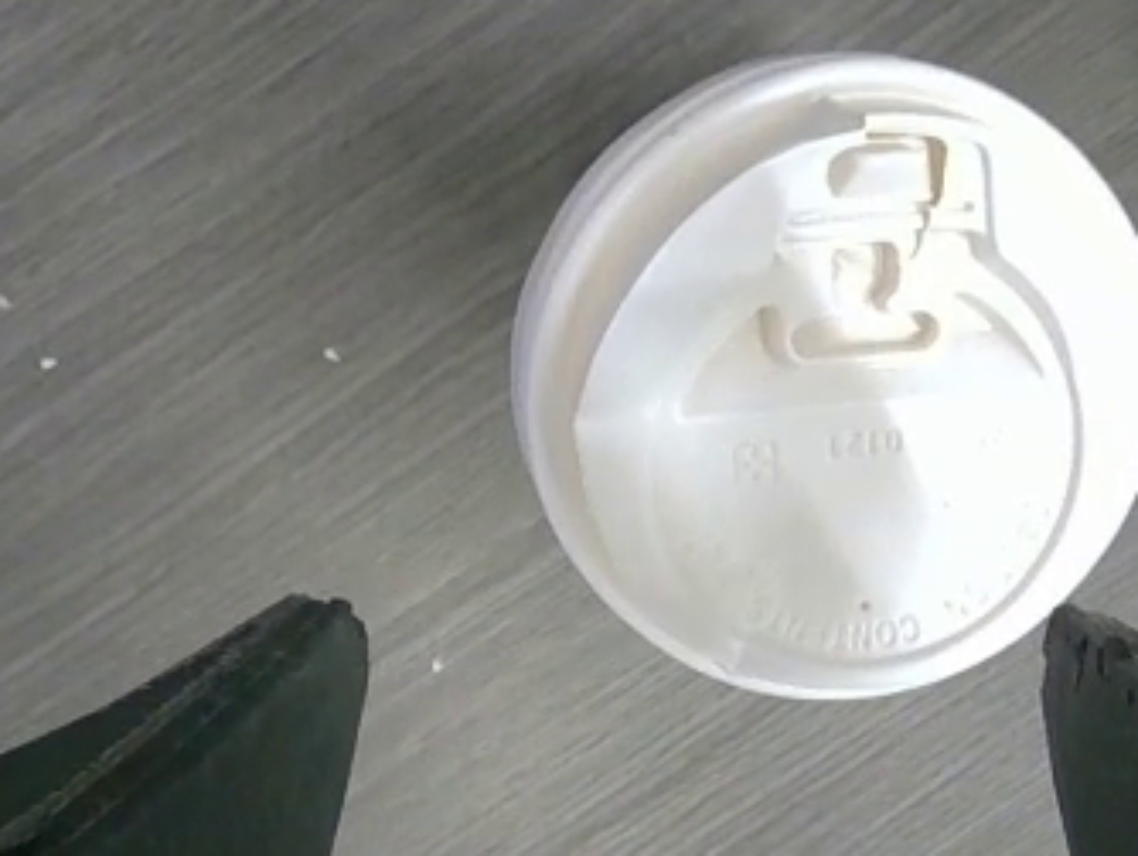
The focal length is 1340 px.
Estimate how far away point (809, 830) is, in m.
0.326
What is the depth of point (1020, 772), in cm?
33.0
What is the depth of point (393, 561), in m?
0.291
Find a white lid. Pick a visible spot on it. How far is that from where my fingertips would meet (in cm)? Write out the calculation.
Where the fingertips would meet: at (698, 625), depth ~ 14.9 cm
White lid: at (843, 332), depth ~ 17.2 cm
Ahead = object depth - fingertip depth = 17.2 - 14.9 = 2.3 cm
Right of the fingertips ~ 1.8 cm
Down from the fingertips ~ -3.5 cm
Straight-line distance = sqrt(ahead**2 + right**2 + down**2) = sqrt(2.3**2 + 1.8**2 + (-3.5)**2) = 4.6 cm
